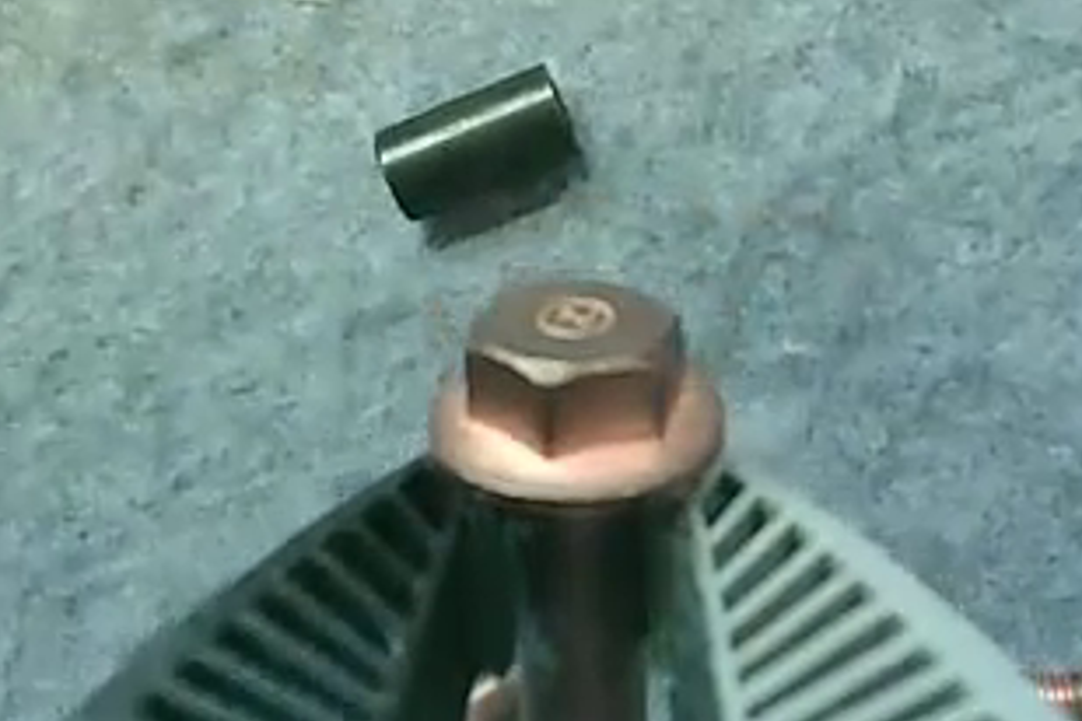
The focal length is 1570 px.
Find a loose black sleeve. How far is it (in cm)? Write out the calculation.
Position in the image: (470, 141)
Opposite edges: (388, 184), (567, 113)
Size in pixels = sqrt((567 - 388)^2 + (184 - 113)^2) = 193 px
Real size ≈ 3.5 cm
Depth = focal length * real size / size in pixels = 1570 * 3.5 / 193 = 28.5 cm
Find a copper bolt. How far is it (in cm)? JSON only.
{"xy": [572, 400], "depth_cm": 10.9}
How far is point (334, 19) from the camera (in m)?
0.308
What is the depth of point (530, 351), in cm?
11.0
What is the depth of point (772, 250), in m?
0.286
